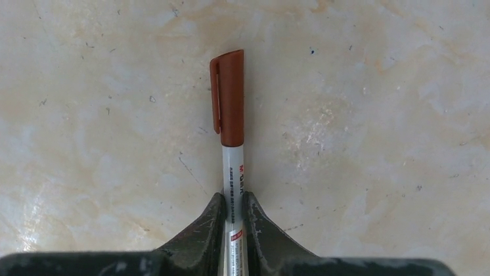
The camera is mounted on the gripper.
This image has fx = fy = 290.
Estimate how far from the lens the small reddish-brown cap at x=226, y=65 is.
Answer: 5 inches
